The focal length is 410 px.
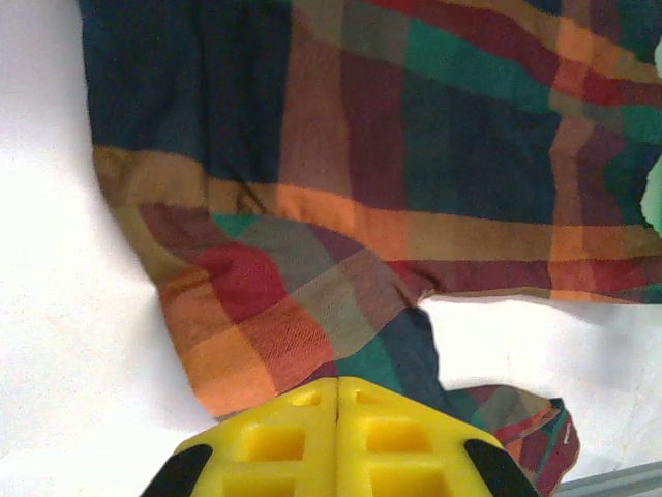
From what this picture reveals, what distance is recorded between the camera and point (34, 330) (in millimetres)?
194

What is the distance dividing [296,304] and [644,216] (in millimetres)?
469

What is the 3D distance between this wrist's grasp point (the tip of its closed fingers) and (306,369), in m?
0.124

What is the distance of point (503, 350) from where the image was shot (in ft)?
1.177

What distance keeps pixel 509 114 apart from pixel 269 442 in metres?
0.359

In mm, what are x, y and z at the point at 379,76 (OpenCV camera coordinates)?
(34, -122, 287)

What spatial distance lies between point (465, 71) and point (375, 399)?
0.316 meters

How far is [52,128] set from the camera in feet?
0.649

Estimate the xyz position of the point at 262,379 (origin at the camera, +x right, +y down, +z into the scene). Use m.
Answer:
(-0.034, 0.065, 0.200)

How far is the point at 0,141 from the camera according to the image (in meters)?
0.188

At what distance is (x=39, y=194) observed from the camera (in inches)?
7.69

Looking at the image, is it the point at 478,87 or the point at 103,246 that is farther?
the point at 478,87

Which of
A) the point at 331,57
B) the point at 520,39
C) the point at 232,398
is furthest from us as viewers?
the point at 520,39

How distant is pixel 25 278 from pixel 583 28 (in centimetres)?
52.0

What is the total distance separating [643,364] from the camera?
0.483 m

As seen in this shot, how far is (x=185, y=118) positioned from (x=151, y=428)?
168mm

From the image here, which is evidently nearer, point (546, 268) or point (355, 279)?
point (355, 279)

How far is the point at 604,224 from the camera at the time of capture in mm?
421

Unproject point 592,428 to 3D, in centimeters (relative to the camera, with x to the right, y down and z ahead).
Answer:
(27.7, 19.1, 42.8)

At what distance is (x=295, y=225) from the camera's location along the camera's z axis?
24.0cm

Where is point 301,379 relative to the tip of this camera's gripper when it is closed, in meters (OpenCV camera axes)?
(-0.017, 0.034, 0.121)

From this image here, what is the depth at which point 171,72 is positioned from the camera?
0.216m

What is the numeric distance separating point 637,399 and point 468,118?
0.405 meters

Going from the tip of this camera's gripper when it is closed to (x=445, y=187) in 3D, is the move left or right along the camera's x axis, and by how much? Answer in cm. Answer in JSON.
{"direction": "right", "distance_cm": 8.6}

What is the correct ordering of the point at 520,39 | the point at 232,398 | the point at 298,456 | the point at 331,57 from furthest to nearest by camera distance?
the point at 520,39 → the point at 331,57 → the point at 232,398 → the point at 298,456

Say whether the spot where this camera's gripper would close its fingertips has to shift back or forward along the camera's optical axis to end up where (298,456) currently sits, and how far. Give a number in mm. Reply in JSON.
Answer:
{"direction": "back", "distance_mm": 25}
